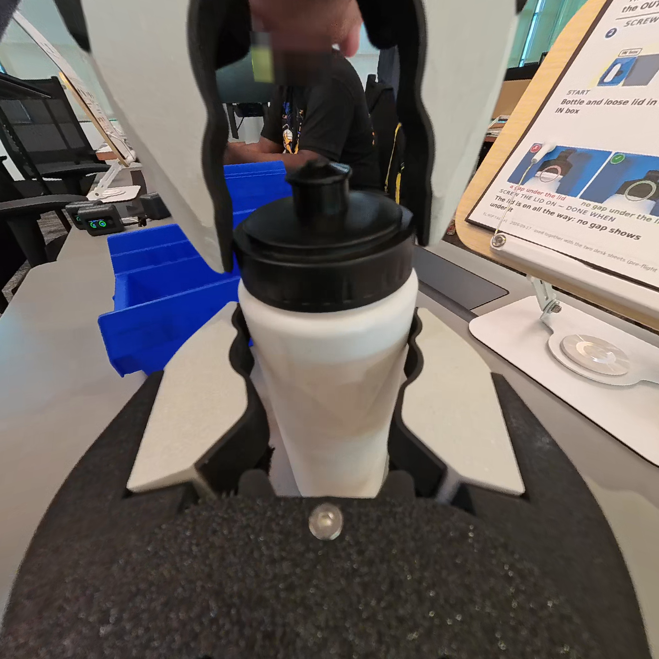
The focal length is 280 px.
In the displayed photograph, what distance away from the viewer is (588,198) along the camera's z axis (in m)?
0.221

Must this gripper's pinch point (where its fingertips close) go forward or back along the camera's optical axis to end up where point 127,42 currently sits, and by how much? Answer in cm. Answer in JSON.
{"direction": "back", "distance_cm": 8.3}

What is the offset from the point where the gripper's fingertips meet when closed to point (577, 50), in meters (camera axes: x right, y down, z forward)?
(0.215, -0.230, 0.096)

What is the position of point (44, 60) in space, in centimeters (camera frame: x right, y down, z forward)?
(-322.7, -304.8, 313.0)

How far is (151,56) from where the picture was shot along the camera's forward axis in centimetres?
6.1

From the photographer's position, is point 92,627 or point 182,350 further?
point 182,350

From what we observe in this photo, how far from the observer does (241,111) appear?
3.098 m

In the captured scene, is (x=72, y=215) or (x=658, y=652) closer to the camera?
(x=658, y=652)

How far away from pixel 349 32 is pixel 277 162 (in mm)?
877

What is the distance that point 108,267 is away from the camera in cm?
52.8

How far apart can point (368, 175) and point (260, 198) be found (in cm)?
64.3

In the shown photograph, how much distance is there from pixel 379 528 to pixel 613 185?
0.992 feet

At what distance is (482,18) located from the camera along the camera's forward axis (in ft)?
0.206

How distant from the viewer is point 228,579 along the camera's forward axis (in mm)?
42

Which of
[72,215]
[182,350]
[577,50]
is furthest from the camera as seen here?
[72,215]

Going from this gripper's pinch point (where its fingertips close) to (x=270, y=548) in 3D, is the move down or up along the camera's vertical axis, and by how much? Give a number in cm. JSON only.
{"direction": "down", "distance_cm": 4.7}

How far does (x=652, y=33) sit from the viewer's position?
0.205 meters

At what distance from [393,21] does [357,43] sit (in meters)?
0.091

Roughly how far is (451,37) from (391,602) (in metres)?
0.112

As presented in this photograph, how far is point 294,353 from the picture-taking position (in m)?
0.095

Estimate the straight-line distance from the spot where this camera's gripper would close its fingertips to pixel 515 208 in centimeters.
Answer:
23.4

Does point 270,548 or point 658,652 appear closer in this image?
point 270,548

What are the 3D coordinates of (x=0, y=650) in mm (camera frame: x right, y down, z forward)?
(-47, 46, 39)

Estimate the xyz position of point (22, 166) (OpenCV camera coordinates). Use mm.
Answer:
(-2078, -1099, 1870)

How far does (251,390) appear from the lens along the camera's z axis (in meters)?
0.080

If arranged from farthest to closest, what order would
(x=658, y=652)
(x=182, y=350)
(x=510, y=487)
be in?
(x=658, y=652)
(x=182, y=350)
(x=510, y=487)

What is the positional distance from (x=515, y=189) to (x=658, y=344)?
0.900 feet
